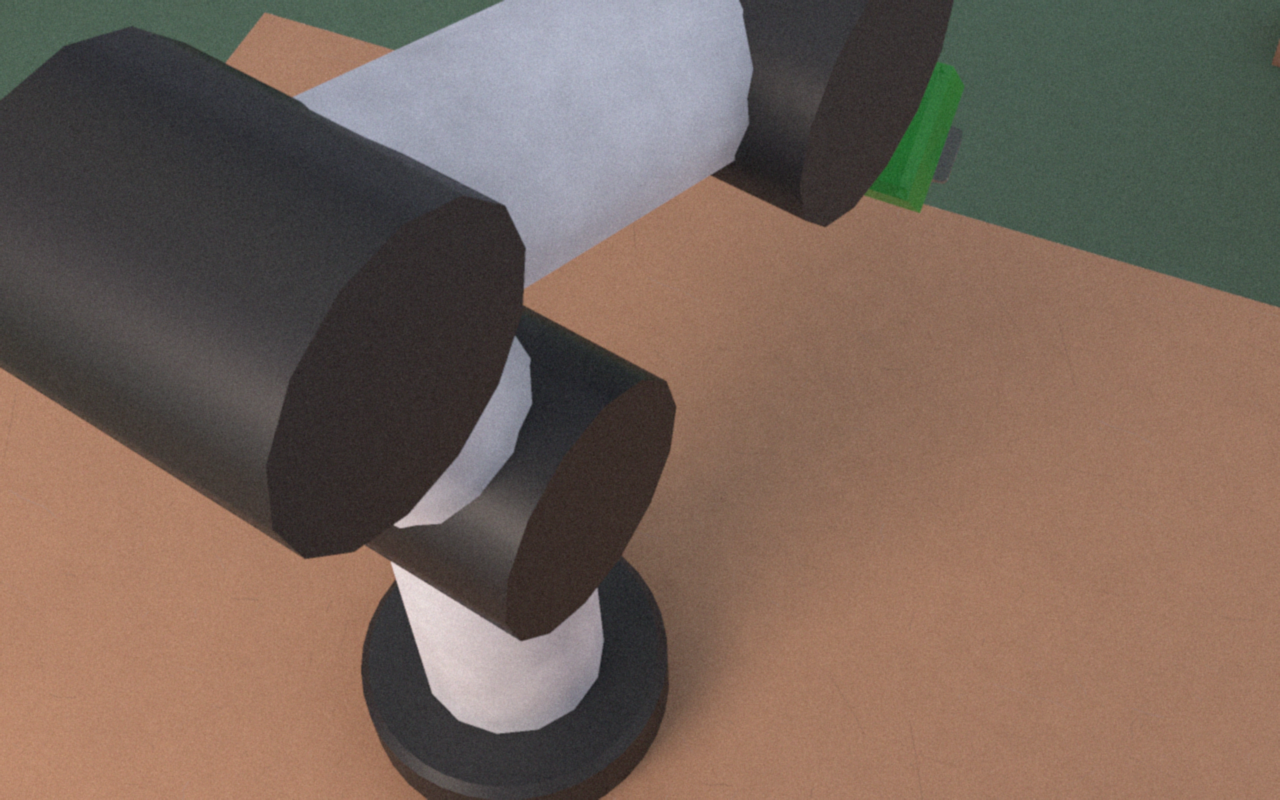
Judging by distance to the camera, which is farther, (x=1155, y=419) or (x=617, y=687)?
(x=1155, y=419)

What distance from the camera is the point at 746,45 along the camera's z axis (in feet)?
1.71

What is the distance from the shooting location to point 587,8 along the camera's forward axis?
49.7cm

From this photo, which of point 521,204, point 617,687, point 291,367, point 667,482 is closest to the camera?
point 291,367

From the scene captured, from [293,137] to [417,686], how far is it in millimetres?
361

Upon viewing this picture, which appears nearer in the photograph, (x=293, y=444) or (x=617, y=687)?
(x=293, y=444)

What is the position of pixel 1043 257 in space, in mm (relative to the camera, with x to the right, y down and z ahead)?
(207, -73, 888)

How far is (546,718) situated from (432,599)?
108 millimetres

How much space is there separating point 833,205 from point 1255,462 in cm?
34.3

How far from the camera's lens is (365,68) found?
470mm

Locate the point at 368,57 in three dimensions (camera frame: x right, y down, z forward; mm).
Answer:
(-155, -196, 989)

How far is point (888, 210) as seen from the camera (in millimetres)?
910

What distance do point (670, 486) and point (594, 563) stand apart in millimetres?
215

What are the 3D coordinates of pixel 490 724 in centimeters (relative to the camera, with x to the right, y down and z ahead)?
(-6.1, 13.2, 70.6)

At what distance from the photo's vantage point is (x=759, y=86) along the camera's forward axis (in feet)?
1.72

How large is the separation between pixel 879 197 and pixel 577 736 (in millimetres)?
256

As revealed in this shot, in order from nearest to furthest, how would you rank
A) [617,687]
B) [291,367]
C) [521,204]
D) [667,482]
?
[291,367] → [521,204] → [617,687] → [667,482]

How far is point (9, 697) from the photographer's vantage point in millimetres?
768

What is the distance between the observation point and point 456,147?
0.45 m

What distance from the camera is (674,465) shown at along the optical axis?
82.4 cm

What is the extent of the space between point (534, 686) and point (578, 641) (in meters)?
0.03

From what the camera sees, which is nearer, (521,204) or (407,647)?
(521,204)

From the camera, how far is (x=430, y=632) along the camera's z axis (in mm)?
654
